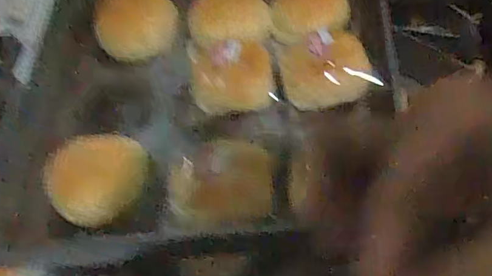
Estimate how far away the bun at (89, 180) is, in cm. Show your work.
Endpoints: (42, 180), (147, 180)
Actual size ≈ 10.9 cm
Size in pixels = 147 - 42 = 105 px
Focal length ≈ 490 px
Depth = focal length × actual size / size in pixels = 490 × 10.9 / 105 = 50.9 cm
